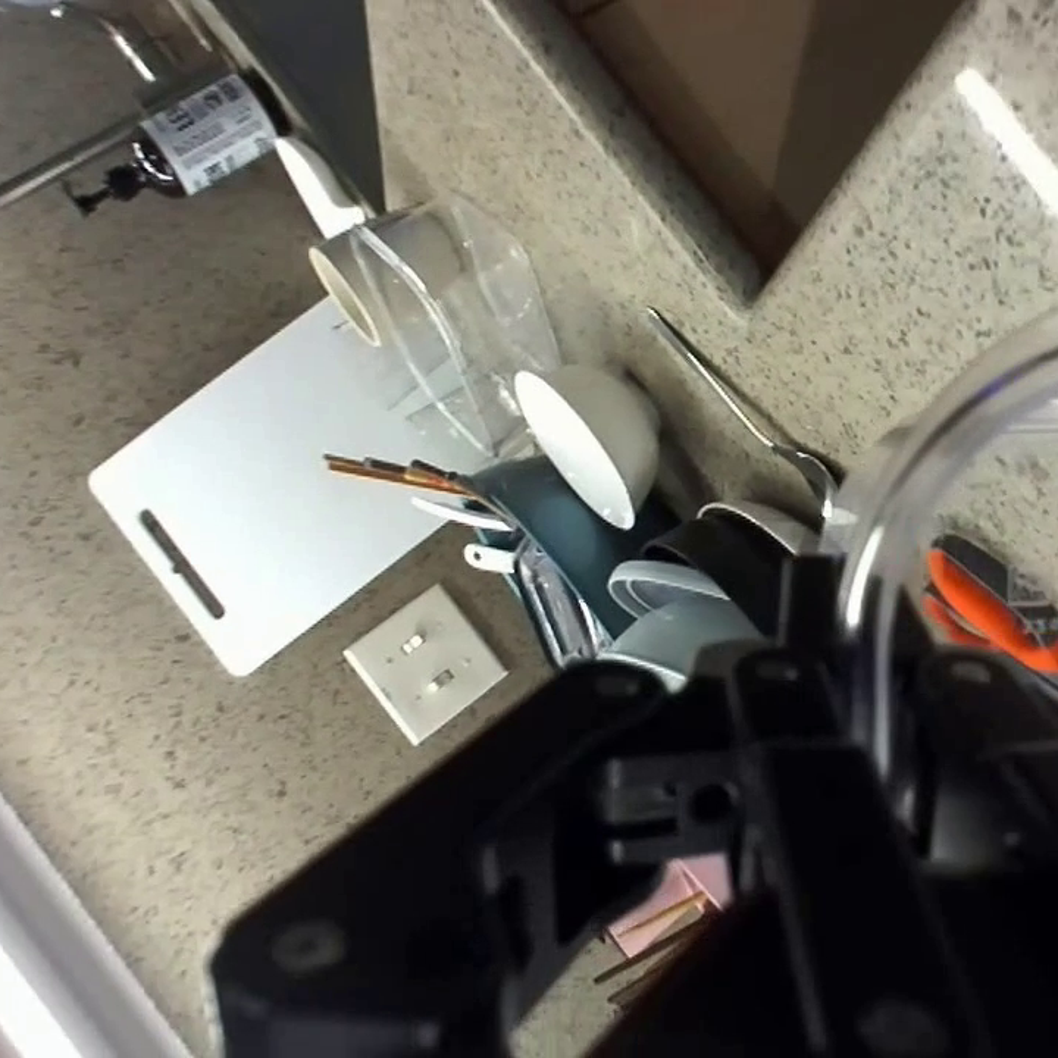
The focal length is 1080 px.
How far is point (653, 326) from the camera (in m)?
0.64
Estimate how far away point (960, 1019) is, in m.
0.07
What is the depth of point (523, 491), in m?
0.78
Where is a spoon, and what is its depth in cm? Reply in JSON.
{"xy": [804, 460], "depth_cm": 56.8}
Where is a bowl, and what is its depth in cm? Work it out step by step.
Position in the image: (588, 413)
Edges: (551, 370), (649, 492)
Span in the image = sqrt((649 - 551)^2 + (492 - 370)^2) = 156 px
Physical span: about 10.0 cm
Distance from the camera = focal length * physical span / span in the image = 1080 * 10.0 / 156 = 69.2 cm
